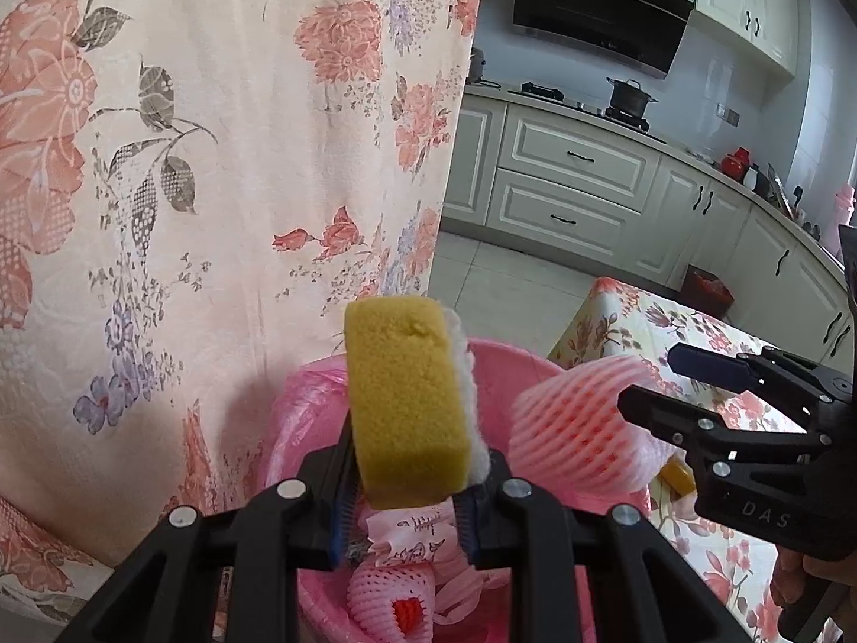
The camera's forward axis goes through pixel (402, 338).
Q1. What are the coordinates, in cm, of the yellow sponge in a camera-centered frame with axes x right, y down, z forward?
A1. (0.1, 1.5, 7.7)

